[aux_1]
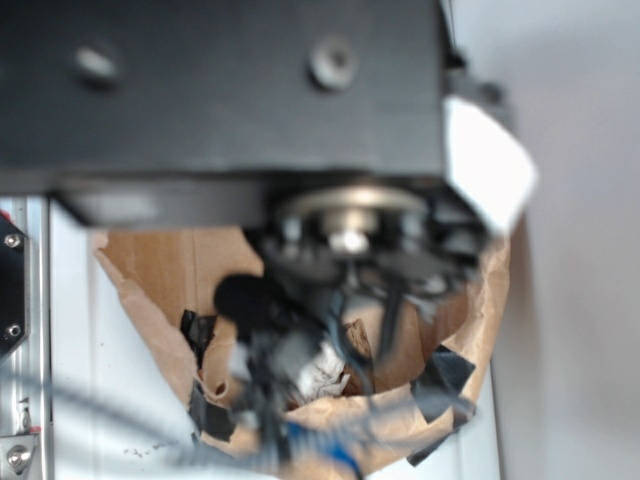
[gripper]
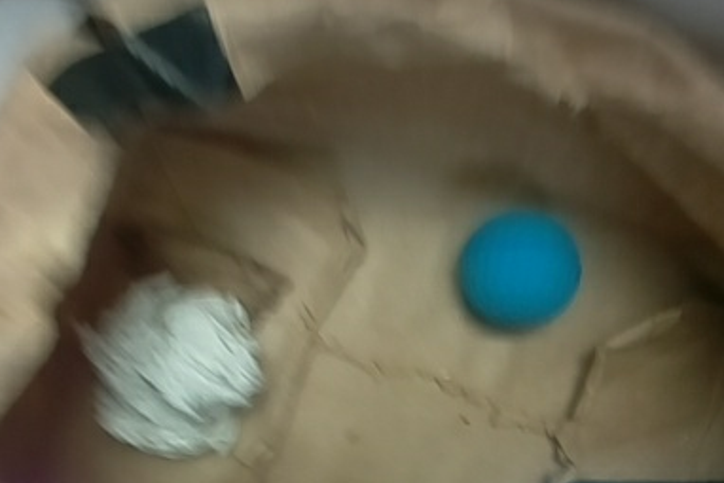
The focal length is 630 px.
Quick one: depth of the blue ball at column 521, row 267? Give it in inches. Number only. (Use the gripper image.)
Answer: 8.4
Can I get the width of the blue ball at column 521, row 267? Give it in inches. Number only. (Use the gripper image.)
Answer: 1.7
